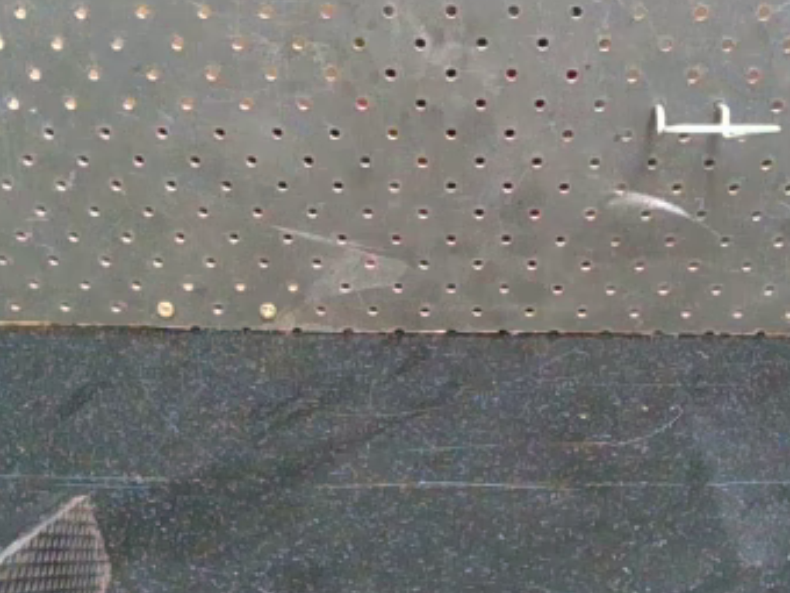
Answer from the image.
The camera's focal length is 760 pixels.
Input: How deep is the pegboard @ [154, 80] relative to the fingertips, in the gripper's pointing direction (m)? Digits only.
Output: 0.247
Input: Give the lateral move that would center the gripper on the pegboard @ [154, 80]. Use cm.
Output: 14.3 to the left
